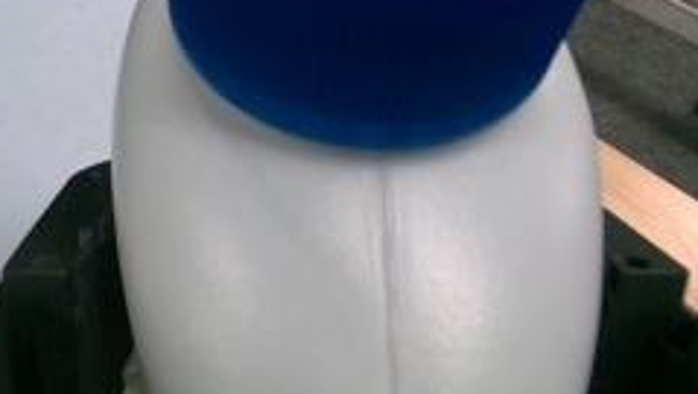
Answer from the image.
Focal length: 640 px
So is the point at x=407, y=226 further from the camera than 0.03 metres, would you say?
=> yes
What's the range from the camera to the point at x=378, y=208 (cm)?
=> 6.6 centimetres
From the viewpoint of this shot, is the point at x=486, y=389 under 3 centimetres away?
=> no
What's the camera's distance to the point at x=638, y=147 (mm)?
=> 1234 millimetres
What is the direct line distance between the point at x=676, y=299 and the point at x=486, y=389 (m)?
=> 0.029 metres
